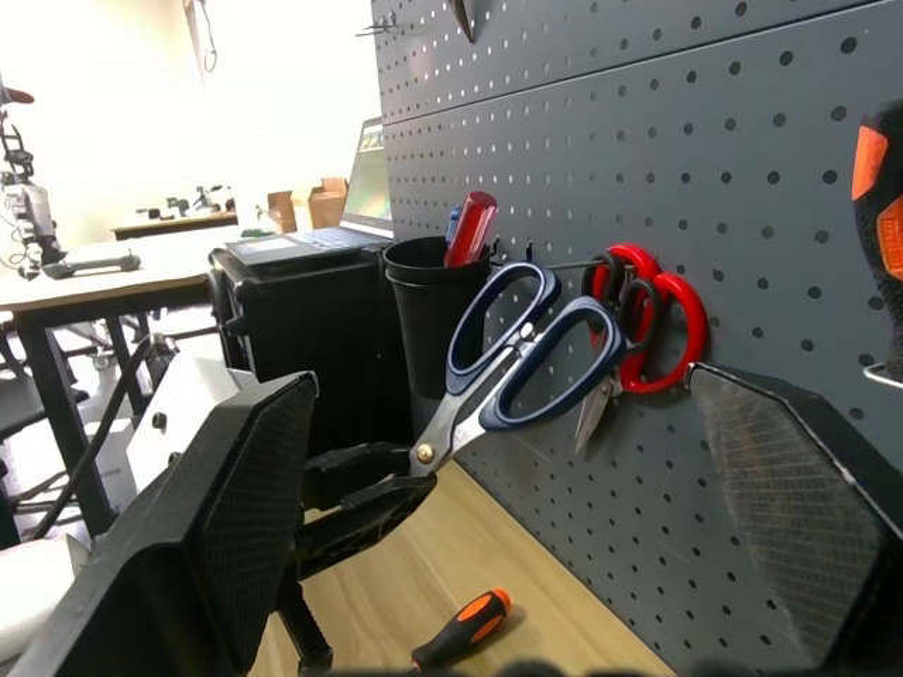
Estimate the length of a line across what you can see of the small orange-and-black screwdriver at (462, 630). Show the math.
True size ≈ 2.6 cm
Edge pixels: (452, 616), (474, 647)
Apparent size = √((474 - 452)² + (647 - 616)²) = 38 px
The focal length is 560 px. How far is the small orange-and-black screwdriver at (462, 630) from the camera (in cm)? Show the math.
Depth = focal length × true size / apparent size = 560 × 2.6 / 38 = 38.3 cm
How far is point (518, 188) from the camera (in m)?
0.43
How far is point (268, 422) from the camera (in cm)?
8.2
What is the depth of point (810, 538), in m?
0.07
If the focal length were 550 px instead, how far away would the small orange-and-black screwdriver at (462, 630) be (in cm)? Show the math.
Depth = focal length × true size / apparent size = 550 × 2.6 / 38 = 37.6 cm
